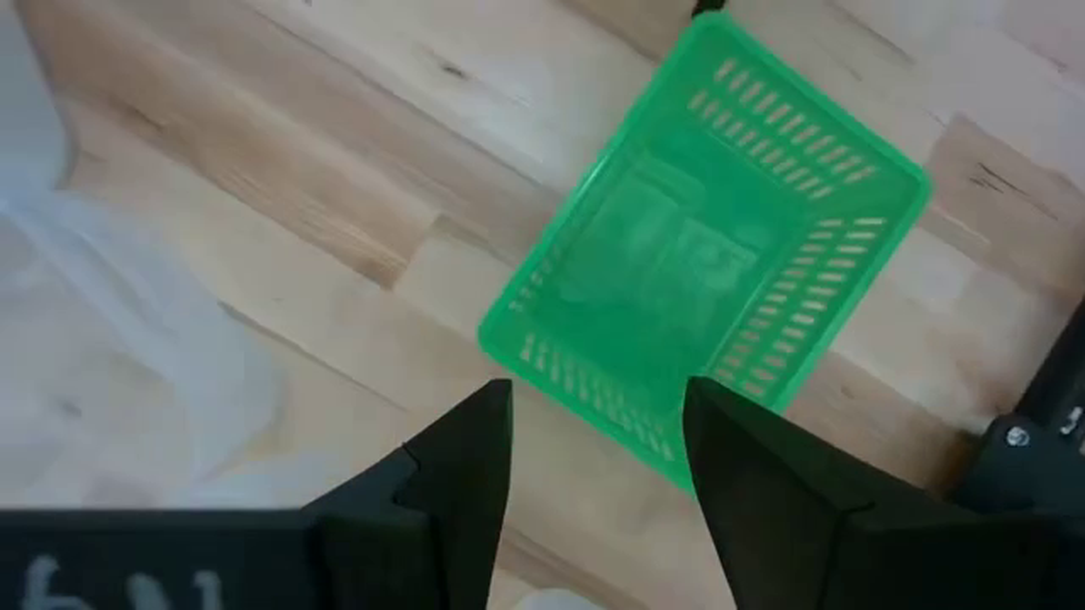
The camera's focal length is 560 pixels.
The green basket is roughly 113 mm across.
